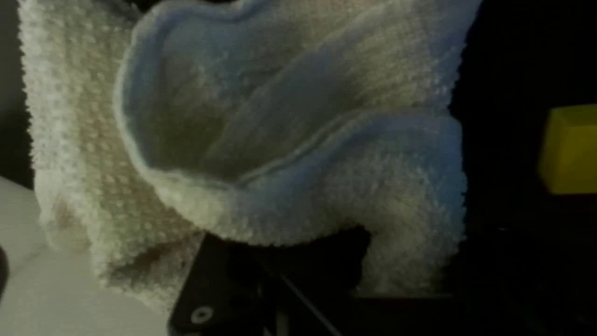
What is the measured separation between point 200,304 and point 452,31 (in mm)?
101

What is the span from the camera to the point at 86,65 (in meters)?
0.10

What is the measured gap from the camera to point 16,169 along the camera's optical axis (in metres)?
0.19

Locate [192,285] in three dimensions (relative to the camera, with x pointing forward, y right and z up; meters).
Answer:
(0.093, -0.029, -0.032)

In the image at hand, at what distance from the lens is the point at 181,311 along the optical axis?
0.08 metres

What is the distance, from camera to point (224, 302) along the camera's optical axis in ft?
0.29

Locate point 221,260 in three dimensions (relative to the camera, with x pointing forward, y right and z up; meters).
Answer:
(0.105, -0.024, -0.028)

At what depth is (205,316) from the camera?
0.08 metres

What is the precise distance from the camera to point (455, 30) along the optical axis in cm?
9.8

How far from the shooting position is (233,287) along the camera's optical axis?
0.09 m

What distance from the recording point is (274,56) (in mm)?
110

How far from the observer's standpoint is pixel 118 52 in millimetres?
103

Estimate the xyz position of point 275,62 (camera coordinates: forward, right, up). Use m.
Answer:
(0.110, -0.008, 0.034)
